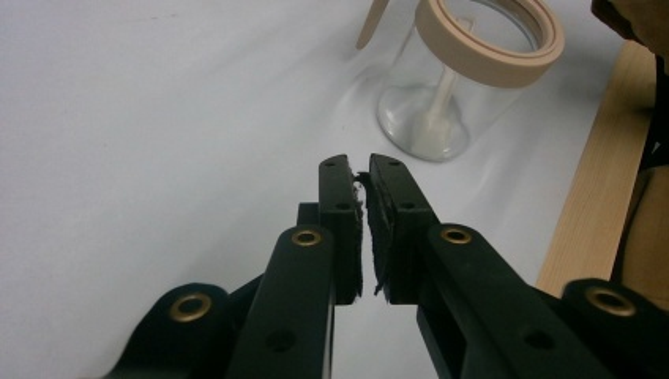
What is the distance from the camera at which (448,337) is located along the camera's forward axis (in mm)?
66

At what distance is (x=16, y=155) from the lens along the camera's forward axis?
7.25 inches

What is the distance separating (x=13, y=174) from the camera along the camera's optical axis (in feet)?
0.588

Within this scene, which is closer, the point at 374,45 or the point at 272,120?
the point at 272,120

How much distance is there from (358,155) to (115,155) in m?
0.148

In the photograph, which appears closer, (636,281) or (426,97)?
(426,97)

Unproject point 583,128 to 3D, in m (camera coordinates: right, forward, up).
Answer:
(0.219, 0.299, 0.054)

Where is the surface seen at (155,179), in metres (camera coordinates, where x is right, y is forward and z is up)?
(-0.102, 0.195, 0.006)

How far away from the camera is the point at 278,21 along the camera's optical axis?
27.9 centimetres

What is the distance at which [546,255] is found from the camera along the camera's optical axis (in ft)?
0.752

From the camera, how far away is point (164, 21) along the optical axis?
253mm

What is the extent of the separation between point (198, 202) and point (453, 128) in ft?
0.529

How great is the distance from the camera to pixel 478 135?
228 millimetres

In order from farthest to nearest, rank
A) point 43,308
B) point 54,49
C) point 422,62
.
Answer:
point 54,49
point 422,62
point 43,308

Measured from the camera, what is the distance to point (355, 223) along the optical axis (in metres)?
0.080

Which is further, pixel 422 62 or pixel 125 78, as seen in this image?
pixel 125 78

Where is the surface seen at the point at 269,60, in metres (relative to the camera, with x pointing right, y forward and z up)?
(-0.049, 0.257, 0.097)

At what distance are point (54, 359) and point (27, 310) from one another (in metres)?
0.026

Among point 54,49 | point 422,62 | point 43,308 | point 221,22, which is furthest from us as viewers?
point 221,22

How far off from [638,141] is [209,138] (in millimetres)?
365

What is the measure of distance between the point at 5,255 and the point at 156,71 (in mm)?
135

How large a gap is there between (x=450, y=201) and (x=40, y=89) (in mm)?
267

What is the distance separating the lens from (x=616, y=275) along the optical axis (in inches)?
9.59
